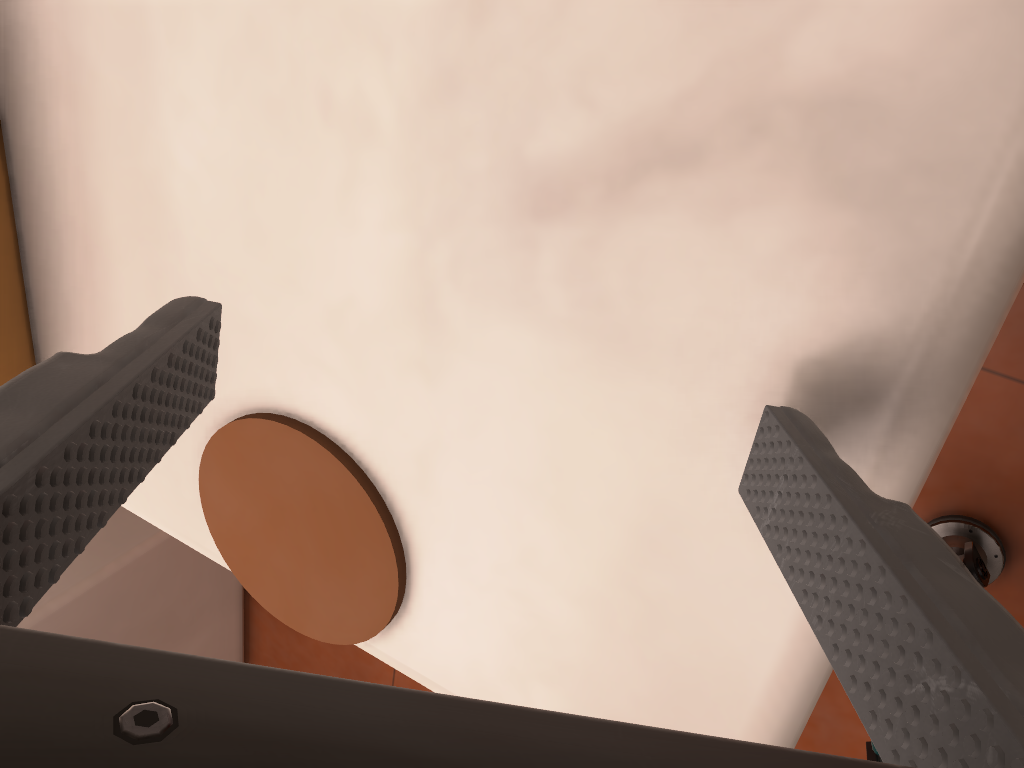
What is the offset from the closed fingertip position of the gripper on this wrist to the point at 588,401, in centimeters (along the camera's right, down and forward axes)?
(2.7, 0.1, 4.3)

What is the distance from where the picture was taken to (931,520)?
109.4 cm

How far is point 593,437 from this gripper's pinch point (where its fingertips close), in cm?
5.6

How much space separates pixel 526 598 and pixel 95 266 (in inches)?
8.32

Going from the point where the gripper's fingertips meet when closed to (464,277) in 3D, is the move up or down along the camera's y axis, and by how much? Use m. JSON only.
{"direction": "up", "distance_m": 0.035}

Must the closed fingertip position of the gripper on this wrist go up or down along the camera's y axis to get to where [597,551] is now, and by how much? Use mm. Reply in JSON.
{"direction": "down", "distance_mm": 48}

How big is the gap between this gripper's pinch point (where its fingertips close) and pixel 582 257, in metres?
0.052

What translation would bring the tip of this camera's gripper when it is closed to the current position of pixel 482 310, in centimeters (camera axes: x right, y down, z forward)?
(-0.4, -2.6, 4.9)

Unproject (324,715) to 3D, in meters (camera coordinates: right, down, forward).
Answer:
(-0.015, 0.027, 0.072)

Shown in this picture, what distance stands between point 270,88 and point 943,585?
226mm

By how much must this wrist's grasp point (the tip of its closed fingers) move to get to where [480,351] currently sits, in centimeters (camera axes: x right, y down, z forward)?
(-0.4, -1.4, 5.6)

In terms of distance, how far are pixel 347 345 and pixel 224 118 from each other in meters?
0.082

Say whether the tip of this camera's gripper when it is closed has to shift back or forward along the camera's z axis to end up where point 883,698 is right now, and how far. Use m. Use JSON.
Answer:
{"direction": "back", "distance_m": 0.073}

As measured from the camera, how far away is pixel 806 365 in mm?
215

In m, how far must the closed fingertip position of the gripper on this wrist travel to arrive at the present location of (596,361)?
0.048

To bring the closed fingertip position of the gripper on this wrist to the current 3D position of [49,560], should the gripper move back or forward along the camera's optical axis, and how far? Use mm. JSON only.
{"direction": "back", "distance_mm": 78}

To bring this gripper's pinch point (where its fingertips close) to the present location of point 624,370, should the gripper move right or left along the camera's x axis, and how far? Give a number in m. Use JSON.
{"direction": "right", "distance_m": 0.036}

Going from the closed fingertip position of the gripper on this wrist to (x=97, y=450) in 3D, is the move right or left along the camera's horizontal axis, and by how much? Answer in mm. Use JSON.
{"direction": "left", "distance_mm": 61}

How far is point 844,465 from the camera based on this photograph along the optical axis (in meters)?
0.179

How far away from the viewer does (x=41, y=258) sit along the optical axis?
35.8 centimetres
